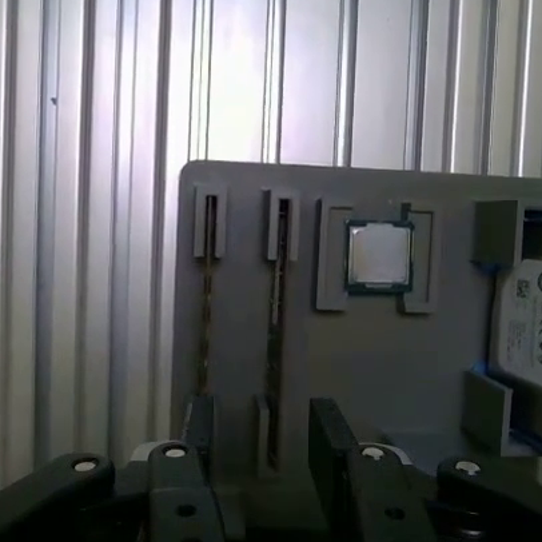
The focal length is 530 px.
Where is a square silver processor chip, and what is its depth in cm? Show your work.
Pixel: (379, 244)
Edges: (378, 291), (380, 221)
Size in pixels = sqrt((380 - 378)**2 + (291 - 221)**2) = 70 px
Real size ~ 3.6 cm
Depth = focal length * real size / size in pixels = 530 * 3.6 / 70 = 27.3 cm
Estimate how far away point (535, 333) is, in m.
0.247
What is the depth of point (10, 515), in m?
0.087
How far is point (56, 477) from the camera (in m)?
0.100
